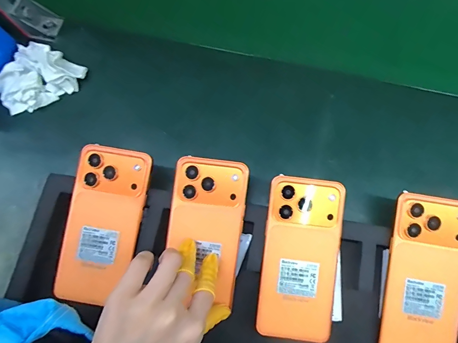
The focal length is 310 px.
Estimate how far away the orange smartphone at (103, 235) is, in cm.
32.1
